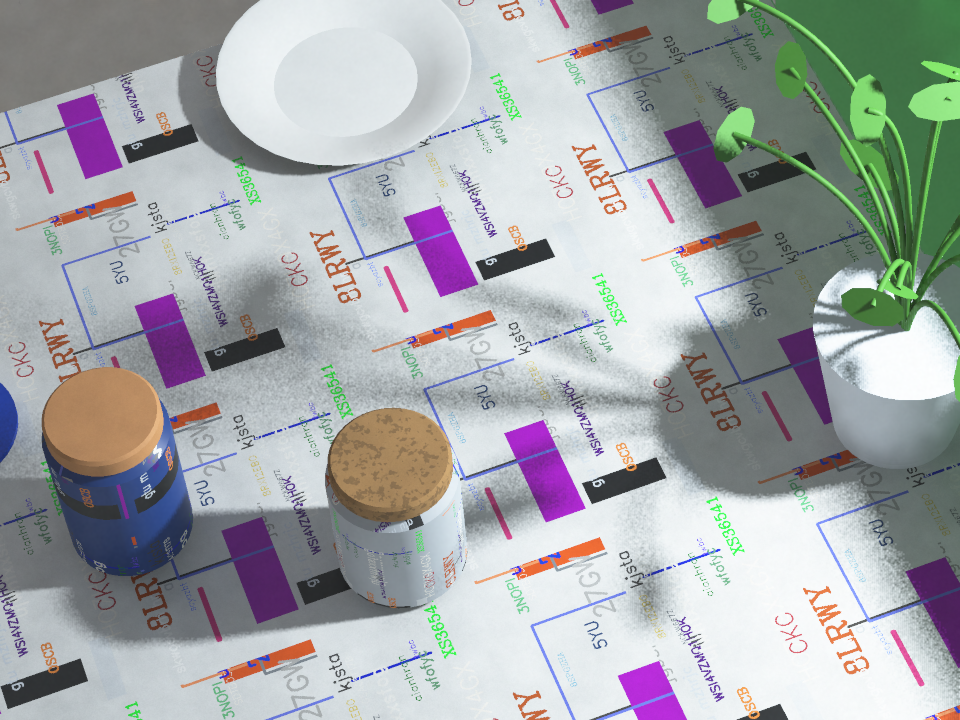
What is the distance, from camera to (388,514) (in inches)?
66.00

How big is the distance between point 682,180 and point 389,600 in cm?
38.7

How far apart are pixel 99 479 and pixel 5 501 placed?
15.1 centimetres

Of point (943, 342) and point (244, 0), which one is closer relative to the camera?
point (943, 342)

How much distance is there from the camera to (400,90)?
2.004 metres

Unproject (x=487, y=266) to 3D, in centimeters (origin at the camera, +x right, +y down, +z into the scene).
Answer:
(0.5, -6.3, 191.5)

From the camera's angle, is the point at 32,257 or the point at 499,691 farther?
the point at 32,257

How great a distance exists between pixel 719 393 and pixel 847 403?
0.118 m

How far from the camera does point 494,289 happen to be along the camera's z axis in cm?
190.4

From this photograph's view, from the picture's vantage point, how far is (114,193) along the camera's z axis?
1.969 m

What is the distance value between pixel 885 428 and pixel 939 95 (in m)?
0.292

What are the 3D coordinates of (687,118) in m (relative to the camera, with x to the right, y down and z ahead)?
(0.144, -0.168, 1.981)

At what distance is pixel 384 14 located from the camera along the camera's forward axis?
203.9 cm

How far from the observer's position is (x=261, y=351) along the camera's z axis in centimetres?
188.4

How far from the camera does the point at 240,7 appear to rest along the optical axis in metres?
2.987

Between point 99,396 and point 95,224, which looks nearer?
point 99,396

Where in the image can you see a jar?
(396, 508)

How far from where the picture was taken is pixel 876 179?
5.580 feet
